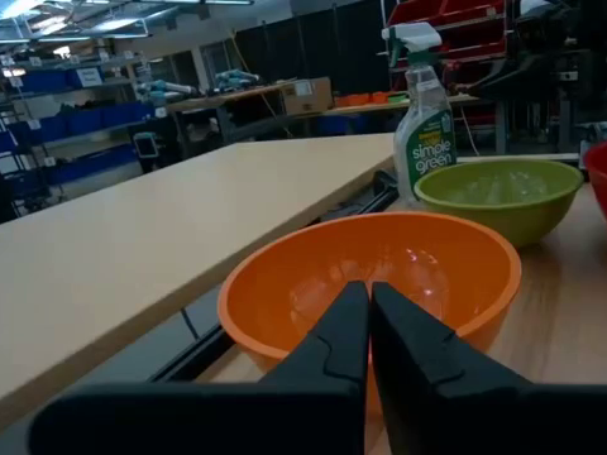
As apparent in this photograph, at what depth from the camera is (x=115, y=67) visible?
14.673 ft

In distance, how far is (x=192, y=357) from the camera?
1.235 ft

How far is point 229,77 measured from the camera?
3.716m

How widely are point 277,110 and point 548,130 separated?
7.013 feet

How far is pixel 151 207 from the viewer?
2.721 feet

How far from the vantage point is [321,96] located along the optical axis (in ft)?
9.824

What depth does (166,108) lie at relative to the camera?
3.325m

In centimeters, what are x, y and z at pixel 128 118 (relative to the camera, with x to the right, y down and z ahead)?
(-169.4, -106.5, 415.6)

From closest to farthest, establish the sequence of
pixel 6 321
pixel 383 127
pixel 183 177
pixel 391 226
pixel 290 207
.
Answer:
pixel 391 226
pixel 6 321
pixel 290 207
pixel 183 177
pixel 383 127

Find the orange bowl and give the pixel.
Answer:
(374, 273)

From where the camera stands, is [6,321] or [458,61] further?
[458,61]

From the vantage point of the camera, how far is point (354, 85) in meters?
3.583

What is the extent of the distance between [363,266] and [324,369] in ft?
1.111

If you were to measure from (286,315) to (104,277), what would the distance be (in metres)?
0.309

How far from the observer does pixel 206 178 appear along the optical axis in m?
0.993

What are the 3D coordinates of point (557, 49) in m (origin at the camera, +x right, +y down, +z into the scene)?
(0.317, -0.222, 0.483)

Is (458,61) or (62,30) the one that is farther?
(62,30)

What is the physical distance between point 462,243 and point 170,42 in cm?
511.9
